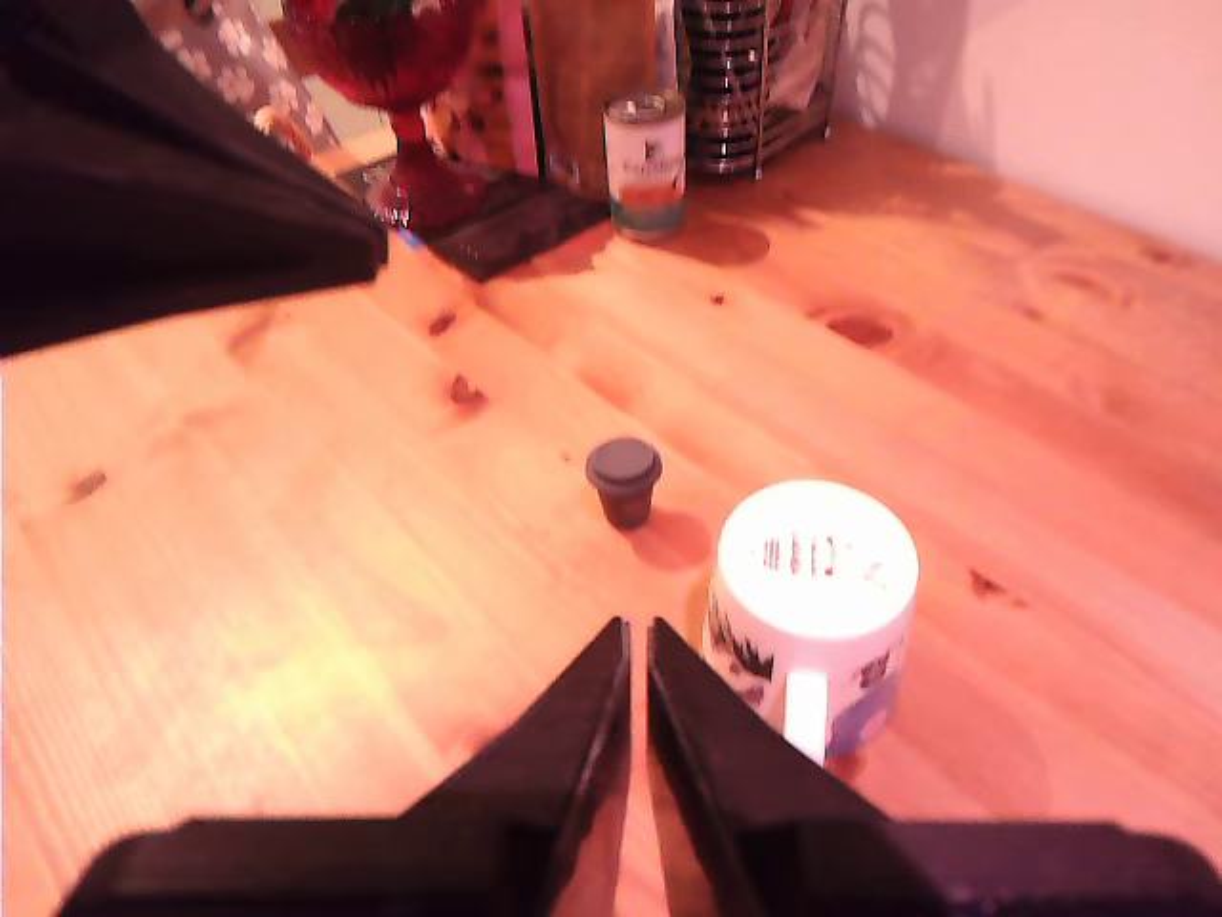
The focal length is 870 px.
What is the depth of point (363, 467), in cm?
47.1
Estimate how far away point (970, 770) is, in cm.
34.3
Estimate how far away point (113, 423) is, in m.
0.51
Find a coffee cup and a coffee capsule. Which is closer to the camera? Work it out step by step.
Coffee cup: pixel (816, 575), depth ≈ 29.3 cm
Coffee capsule: pixel (623, 476), depth ≈ 39.7 cm
Compare the depths: 29.3 < 39.7
Closer: coffee cup
